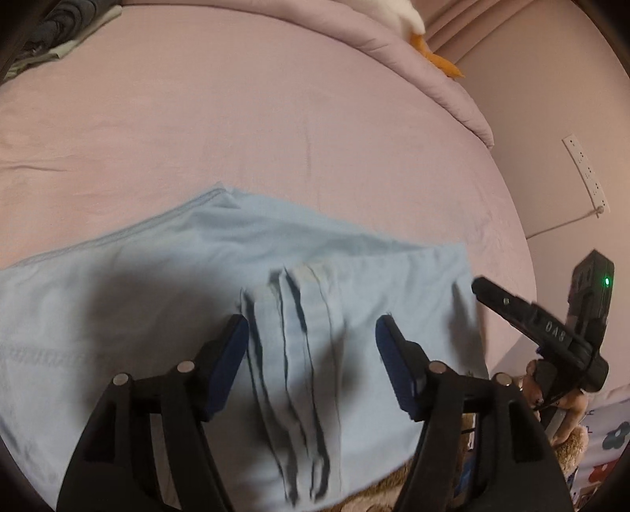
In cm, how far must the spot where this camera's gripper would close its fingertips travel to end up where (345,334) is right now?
2.2

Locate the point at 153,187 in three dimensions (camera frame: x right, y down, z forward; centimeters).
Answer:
(-10.0, -4.4, 12.0)

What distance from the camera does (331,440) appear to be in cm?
11.0

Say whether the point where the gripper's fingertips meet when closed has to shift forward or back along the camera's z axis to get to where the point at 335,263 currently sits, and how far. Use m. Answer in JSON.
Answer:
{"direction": "forward", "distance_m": 0.021}

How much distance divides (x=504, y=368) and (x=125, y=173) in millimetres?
520

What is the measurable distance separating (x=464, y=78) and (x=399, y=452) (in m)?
1.815

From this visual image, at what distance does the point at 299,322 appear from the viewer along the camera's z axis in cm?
12.7

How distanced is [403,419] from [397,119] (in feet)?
1.267

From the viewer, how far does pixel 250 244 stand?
5.23 inches

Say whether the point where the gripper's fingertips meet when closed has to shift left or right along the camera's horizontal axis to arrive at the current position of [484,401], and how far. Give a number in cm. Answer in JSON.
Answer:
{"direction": "right", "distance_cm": 5.7}

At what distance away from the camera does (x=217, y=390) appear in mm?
69

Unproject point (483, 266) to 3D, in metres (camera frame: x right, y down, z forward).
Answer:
(0.258, 0.012, 0.307)

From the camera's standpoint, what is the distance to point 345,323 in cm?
14.2

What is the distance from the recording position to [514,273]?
0.414 meters

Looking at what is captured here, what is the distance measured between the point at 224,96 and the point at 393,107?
0.953ft

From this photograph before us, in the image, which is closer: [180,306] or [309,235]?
[180,306]

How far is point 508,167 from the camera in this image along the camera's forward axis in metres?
0.908

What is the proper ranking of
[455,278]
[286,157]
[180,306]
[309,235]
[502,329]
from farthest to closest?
[502,329]
[455,278]
[286,157]
[309,235]
[180,306]

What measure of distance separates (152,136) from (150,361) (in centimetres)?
14.7

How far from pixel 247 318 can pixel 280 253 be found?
0.139ft

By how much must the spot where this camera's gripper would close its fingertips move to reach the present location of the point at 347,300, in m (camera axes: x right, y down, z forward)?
(0.020, -0.009, 0.016)

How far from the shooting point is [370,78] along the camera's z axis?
34.5cm

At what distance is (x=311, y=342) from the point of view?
0.126 m

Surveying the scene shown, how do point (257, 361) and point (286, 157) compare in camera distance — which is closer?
point (257, 361)

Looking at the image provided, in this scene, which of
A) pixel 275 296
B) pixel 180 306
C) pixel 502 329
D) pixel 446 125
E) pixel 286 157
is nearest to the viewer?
pixel 180 306

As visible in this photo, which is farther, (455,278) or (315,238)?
(455,278)

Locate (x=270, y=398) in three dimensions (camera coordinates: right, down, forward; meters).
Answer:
(-0.023, 0.073, 0.109)
